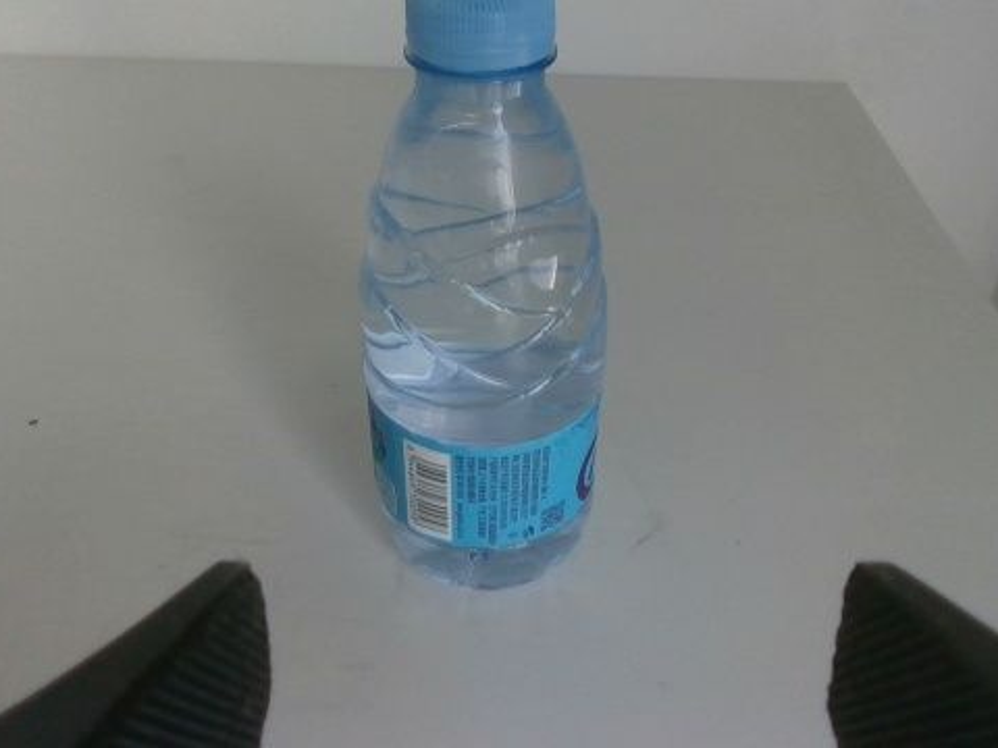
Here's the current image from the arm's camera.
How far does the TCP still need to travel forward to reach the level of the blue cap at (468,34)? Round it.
10 cm
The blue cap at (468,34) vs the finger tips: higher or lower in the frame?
Higher
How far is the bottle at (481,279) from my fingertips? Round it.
11 cm
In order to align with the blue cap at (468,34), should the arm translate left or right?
Left
